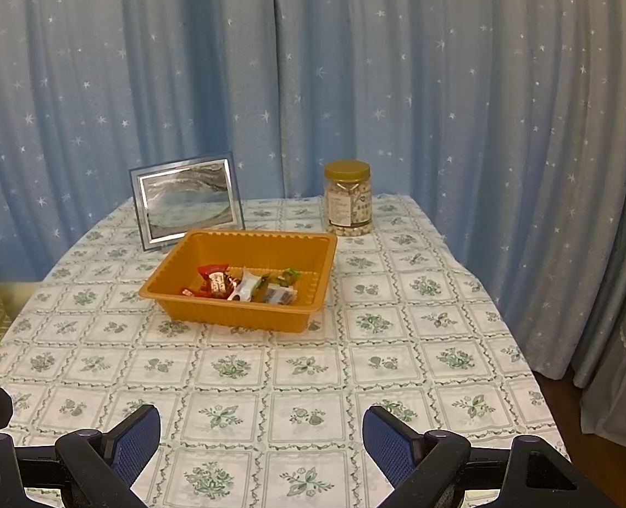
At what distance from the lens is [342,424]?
1.407ft

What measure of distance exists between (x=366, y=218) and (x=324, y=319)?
0.310 meters

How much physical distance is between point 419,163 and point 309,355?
744 millimetres

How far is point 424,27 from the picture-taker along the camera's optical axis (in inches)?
36.37

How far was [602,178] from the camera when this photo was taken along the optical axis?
108.6 cm

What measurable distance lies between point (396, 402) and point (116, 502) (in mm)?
443

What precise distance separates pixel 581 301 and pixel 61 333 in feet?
5.088

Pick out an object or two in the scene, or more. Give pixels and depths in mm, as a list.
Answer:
- jar [347,199]: 816 mm
- orange tray [231,316]: 573 mm

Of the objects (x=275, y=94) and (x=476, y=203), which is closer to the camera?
(x=275, y=94)

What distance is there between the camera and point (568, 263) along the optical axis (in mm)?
1265

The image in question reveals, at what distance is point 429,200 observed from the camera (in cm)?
117.2

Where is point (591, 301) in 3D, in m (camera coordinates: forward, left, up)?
(1.244, -1.021, -0.128)

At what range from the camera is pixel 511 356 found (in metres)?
0.517

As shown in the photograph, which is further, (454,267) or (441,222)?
(441,222)

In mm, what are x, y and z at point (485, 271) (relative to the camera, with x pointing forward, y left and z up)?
(1204, -538, -40)

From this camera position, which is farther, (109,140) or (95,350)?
(109,140)

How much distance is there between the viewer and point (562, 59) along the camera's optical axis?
0.936 metres

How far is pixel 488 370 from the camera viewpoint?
49.5 cm
